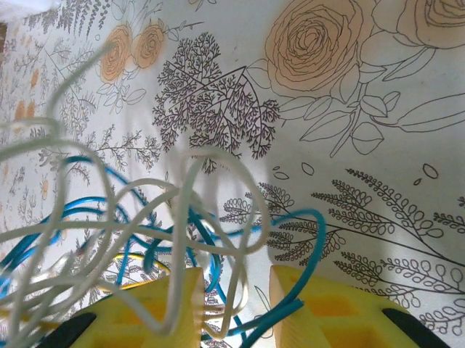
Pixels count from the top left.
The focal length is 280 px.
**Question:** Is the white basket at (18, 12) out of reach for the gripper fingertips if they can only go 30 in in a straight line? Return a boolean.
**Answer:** False

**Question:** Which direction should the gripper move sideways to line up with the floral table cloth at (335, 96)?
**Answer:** Right

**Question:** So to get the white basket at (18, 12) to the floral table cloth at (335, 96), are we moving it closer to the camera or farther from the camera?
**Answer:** Closer

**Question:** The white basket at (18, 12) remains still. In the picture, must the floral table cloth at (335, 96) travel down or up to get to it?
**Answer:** Up

